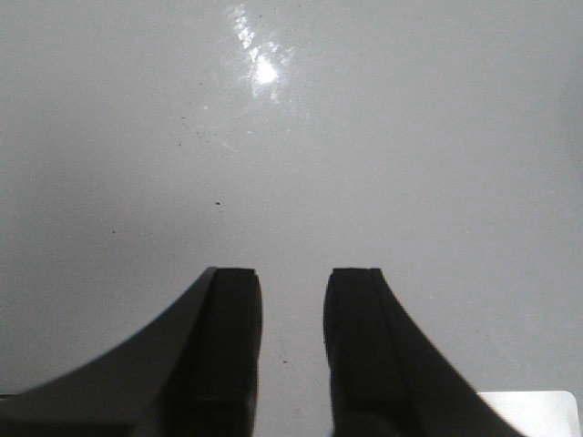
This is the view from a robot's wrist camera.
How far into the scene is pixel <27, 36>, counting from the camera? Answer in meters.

Depth: 0.352 meters.

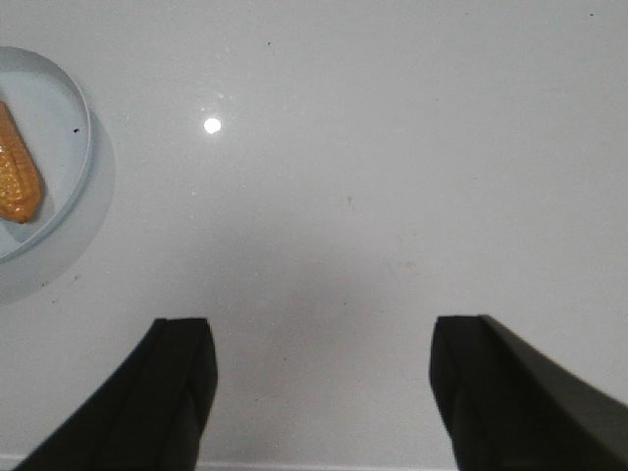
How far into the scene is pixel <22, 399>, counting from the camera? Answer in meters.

Depth: 0.319 meters.

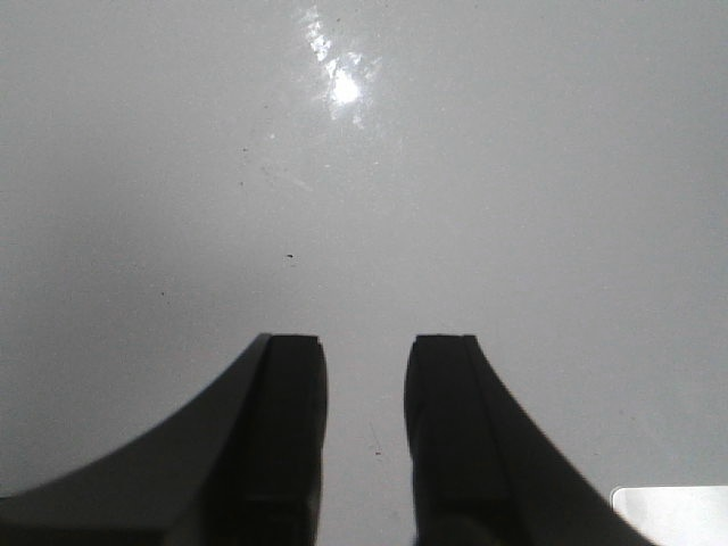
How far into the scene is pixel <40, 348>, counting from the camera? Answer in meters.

Depth: 0.312 meters.

